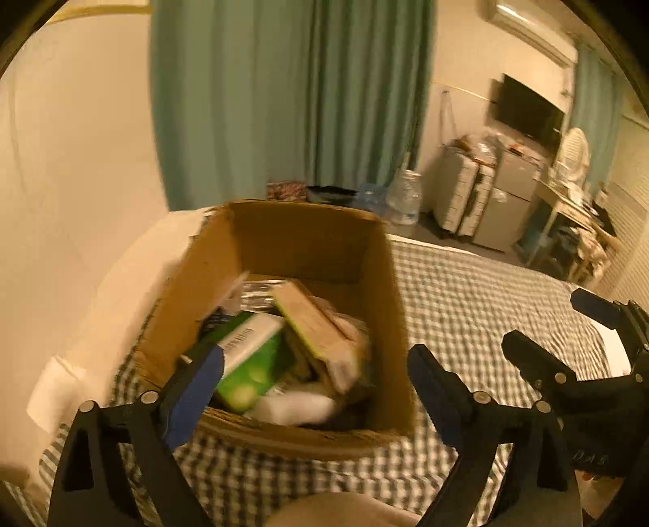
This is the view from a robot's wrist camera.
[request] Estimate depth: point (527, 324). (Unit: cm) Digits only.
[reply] 35.9
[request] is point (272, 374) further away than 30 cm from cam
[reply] no
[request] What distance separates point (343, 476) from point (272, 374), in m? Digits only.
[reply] 0.146
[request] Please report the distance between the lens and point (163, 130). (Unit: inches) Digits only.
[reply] 21.0
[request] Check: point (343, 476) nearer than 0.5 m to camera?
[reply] yes
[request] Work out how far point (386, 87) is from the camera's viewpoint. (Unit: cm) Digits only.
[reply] 141.5
